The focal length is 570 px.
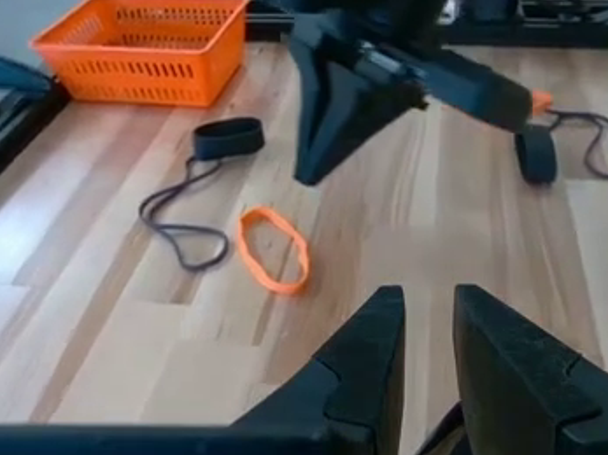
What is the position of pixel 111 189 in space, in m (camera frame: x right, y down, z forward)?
(-0.133, -0.027, 0.420)

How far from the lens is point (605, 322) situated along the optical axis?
11.17 inches

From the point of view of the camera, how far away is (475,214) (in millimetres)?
358

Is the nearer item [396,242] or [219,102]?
[396,242]

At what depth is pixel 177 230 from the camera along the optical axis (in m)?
0.38

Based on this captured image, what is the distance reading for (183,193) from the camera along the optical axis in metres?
0.41

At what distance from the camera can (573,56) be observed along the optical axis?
49.2 cm

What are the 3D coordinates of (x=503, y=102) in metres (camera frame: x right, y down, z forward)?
(0.085, -0.054, 0.232)

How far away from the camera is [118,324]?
32.8cm

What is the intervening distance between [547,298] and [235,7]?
0.38 metres

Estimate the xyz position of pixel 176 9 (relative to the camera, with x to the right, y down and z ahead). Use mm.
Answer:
(-117, -204, 544)

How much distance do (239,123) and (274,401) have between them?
38.2 centimetres

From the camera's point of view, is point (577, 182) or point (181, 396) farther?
point (577, 182)

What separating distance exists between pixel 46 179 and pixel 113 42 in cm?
19.4

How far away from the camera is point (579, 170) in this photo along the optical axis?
0.38 m

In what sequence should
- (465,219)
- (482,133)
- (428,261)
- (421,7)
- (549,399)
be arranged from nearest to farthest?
(549,399)
(421,7)
(428,261)
(465,219)
(482,133)

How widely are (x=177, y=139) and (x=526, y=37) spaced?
32.9cm

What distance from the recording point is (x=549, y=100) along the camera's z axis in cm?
43.4

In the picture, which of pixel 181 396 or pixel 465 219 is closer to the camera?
pixel 181 396

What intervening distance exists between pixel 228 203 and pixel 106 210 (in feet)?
0.27

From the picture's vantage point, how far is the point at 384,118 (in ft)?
0.96

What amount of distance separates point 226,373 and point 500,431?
23.4cm

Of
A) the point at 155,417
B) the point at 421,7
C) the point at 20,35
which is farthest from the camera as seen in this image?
the point at 20,35
